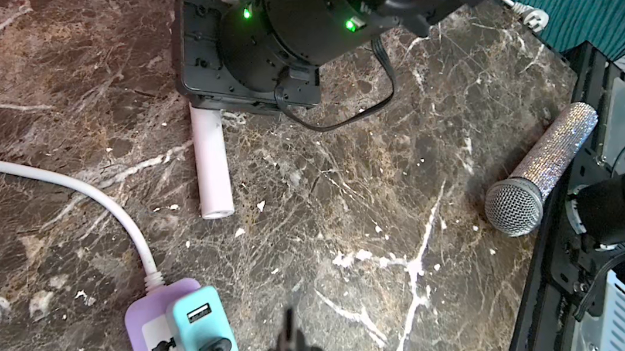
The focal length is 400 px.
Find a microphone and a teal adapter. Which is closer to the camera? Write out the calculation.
Microphone: at (515, 196), depth ≈ 37.9 cm
Teal adapter: at (199, 320), depth ≈ 21.4 cm
Comparison: 21.4 < 37.9
Closer: teal adapter
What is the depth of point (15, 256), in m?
0.26
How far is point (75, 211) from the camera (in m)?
0.28
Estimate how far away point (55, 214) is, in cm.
27.6
